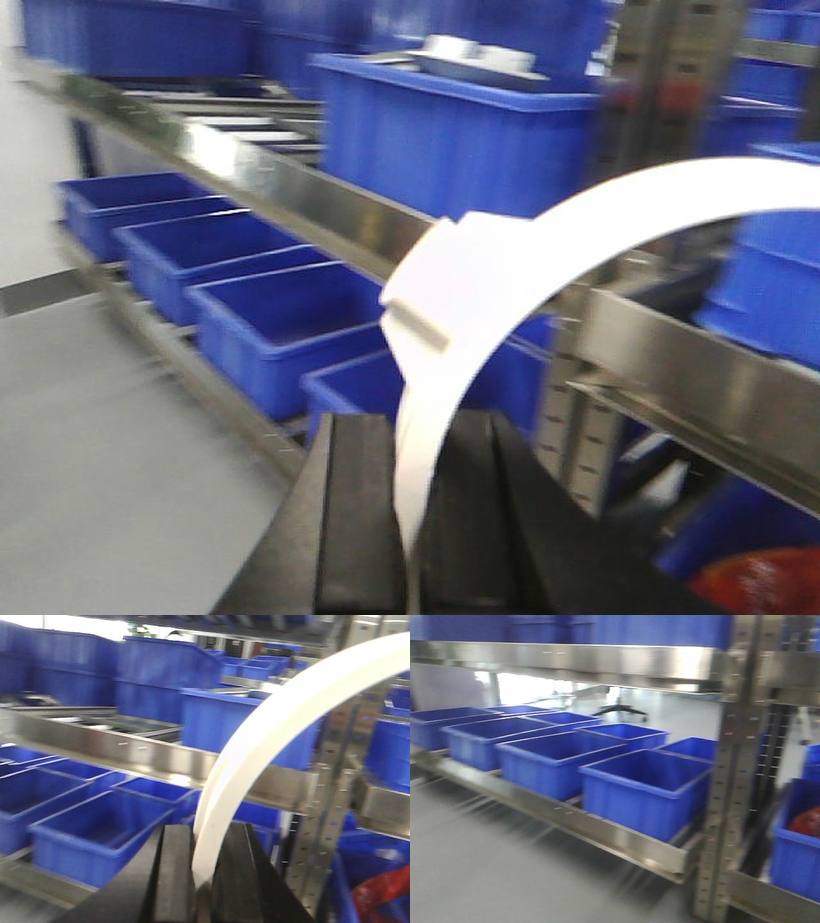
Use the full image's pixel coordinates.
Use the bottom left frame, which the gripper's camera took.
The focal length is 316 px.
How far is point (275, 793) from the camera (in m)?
0.833
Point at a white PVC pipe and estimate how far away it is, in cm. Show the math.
Pixel: (256, 737)
Edges: (194, 834), (381, 637)
Size in pixels = √((381 - 194)² + (834 - 637)²) = 272 px
Physical size ≈ 7.5 cm
Depth = focal length · physical size / size in pixels = 316 · 7.5 / 272 = 8.7 cm
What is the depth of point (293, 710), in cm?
7.6
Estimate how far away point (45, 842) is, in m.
1.036
